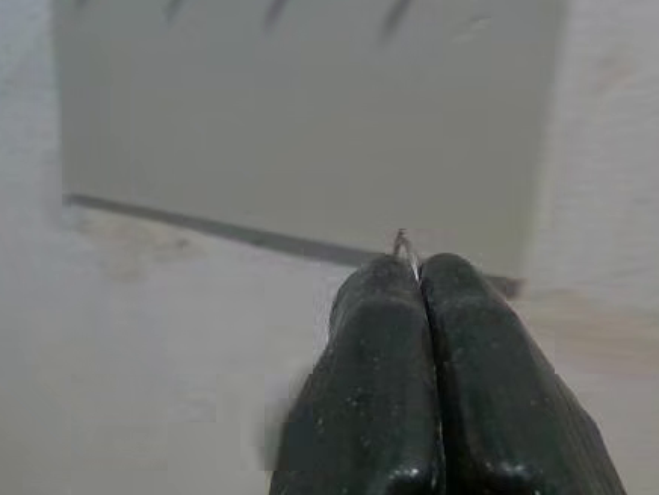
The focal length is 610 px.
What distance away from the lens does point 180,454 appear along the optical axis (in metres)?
0.434

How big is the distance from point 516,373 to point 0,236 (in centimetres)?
46.5

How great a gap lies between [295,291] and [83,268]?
6.42 inches

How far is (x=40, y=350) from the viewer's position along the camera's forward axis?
0.467 metres

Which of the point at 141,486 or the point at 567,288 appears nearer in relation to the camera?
the point at 567,288

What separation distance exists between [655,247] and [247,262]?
219 mm

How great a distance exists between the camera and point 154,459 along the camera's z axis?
44.7cm

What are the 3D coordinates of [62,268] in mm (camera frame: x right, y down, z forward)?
(-185, 15, 433)

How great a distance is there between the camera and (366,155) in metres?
0.312

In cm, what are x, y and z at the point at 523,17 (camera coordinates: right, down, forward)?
(8.6, -10.2, 26.4)

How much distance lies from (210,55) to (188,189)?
0.263 ft

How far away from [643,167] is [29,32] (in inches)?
14.29

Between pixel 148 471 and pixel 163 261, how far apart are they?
169 mm

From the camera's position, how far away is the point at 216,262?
1.232 feet

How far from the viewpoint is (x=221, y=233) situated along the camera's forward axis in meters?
0.368

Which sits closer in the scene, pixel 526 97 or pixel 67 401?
pixel 526 97

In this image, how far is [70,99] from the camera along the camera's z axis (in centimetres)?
38.9

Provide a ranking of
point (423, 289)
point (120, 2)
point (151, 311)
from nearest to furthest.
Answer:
point (423, 289)
point (120, 2)
point (151, 311)

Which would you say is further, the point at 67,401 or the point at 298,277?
the point at 67,401

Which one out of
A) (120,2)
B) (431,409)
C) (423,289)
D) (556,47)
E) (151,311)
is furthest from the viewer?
(151,311)

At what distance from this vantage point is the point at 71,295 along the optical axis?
43.7cm

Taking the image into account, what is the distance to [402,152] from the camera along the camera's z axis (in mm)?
303

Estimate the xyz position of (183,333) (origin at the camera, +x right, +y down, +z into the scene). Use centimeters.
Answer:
(-9.4, 5.6, 40.2)
